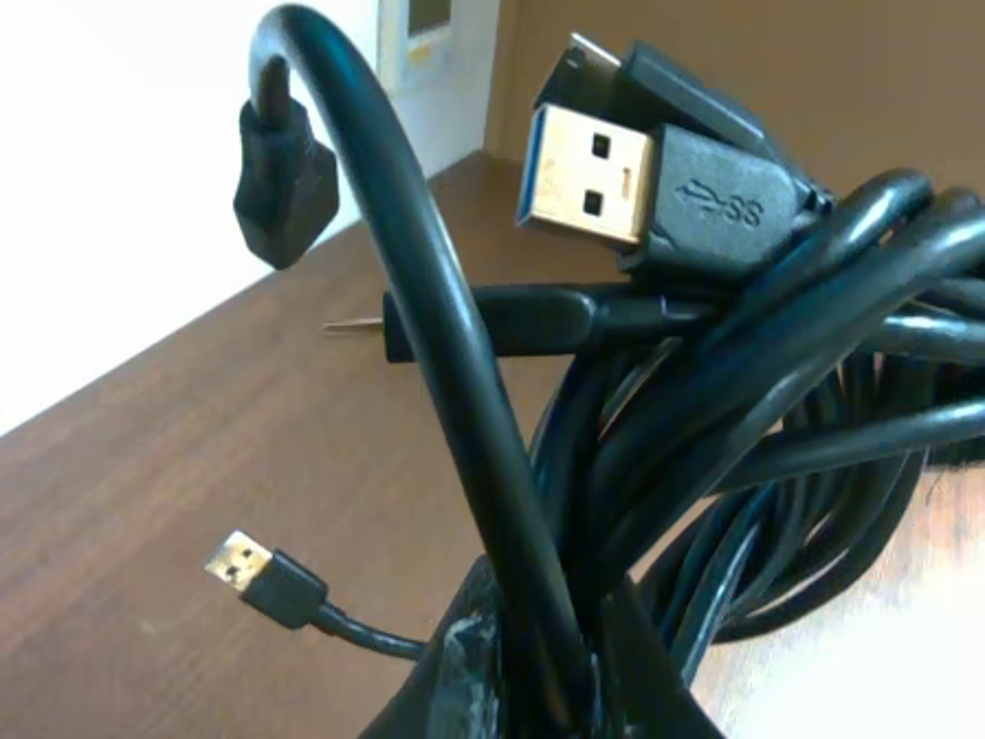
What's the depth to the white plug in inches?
I can't tell, because I don't see any white plug.
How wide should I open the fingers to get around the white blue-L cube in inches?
This photo doesn't show any white blue-L cube.
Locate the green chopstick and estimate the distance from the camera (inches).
I don't see any green chopstick in this image.
